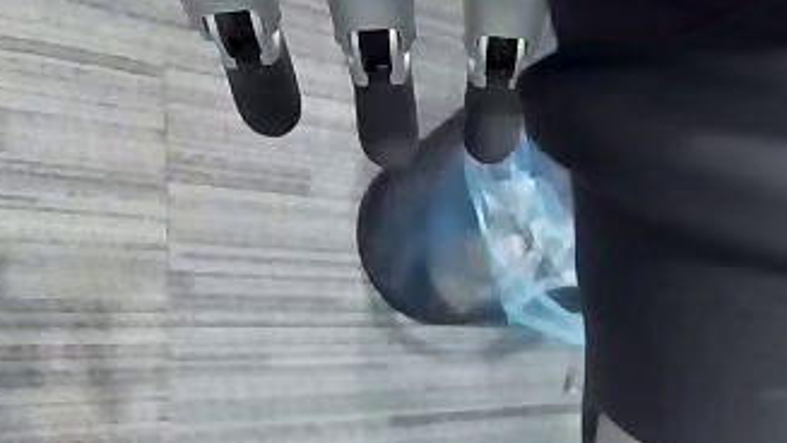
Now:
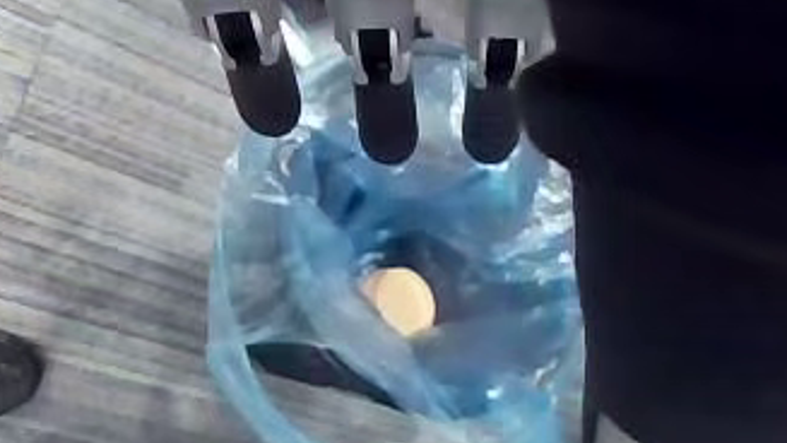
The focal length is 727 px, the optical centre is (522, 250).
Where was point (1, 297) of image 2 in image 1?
[210, 322]
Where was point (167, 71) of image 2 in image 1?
hidden
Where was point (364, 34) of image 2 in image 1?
on the gripper
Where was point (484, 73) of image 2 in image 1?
on the gripper
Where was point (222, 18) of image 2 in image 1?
on the gripper
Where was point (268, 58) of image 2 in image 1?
on the gripper
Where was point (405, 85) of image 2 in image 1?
on the gripper
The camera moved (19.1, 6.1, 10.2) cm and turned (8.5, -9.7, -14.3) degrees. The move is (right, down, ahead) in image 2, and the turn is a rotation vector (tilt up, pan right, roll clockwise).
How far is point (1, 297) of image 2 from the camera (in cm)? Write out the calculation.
Match in image 1: (210, 322)
Lens distortion: small
Without the rotation = (210, 322) rotated by (-8.5, 9.7, 14.3) degrees = (321, 363)
Disparity in x = 321 - 1 = 320 px
Pixels from centre = 321 - 522 = -201 px
Depth = (focal length * move right - pixels from centre * move ahead) / disparity = (727 * 19.1 - (-201) * 10.2) / 320 = (13885.7 - (-2050.2)) / 320 = 15935.9 / 320 = 49.8 cm
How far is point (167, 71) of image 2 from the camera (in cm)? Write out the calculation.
Match in image 1: hidden, so can't triangulate
Depth ≈ 56.6 cm
